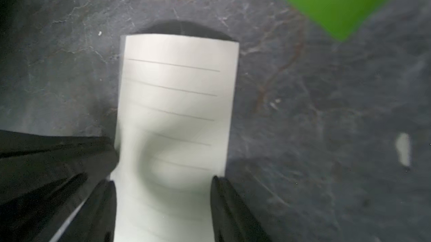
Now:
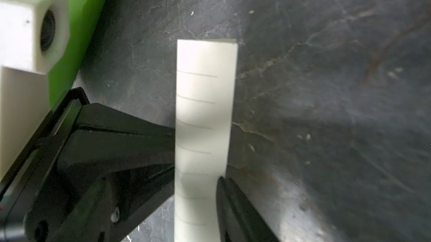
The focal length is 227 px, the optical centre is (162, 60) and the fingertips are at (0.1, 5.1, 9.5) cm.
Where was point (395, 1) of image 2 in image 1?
[273, 41]
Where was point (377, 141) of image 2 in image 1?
[265, 165]
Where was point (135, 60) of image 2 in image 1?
[32, 82]
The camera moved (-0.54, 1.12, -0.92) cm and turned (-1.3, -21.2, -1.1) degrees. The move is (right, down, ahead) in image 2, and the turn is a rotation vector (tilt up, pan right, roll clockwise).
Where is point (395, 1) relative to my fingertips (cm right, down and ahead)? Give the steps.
In image 1: (273, 41)
Lens distortion: small
With the camera's turn undone = (273, 41) rotated by (1.3, 21.2, 1.1) degrees = (409, 33)
Parallax in y = 33 - 1 = 32 px
Pixels from centre = 33 - 60 = -27 px
Depth = (focal length × move down - pixels from centre × move ahead) / parallax = (227 × 1.12 - (-27) × (-0.92)) / 32 = (254.24 - 24.84) / 32 = 229.4 / 32 = 7.2 cm
Right of the camera ≈ 7.4 cm
Down from the camera ≈ -1.7 cm
From the fingertips = (right, down, depth) - fingertips = (7.4, -1.7, 7.2) - (0.1, 5.1, 9.5) = (7.3, -6.8, -2.3) cm
Between the fingers? no
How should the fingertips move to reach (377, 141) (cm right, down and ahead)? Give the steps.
In image 1: (265, 165)
Lens distortion: small
With the camera's turn undone = (265, 165) rotated by (1.3, 21.2, 1.1) degrees = (388, 192)
Parallax in y = 192 - 141 = 51 px
Pixels from centre = 192 - 60 = 132 px
Depth = (focal length × move down - pixels from centre × move ahead) / parallax = (227 × 1.12 - 132 × (-0.92)) / 51 = (254.24 - (-121.44)) / 51 = 375.68 / 51 = 7.4 cm
Right of the camera = (x - centre x) × depth / focal length = (377 - 162) × 7.4 / 227 = 7.0 cm
Down from the camera = (y - centre y) × depth / focal length = (141 - 60) × 7.4 / 227 = 2.6 cm
From the fingertips = (right, down, depth) - fingertips = (7.0, 2.6, 7.4) - (0.1, 5.1, 9.5) = (6.9, -2.5, -2.1) cm
Between the fingers? no
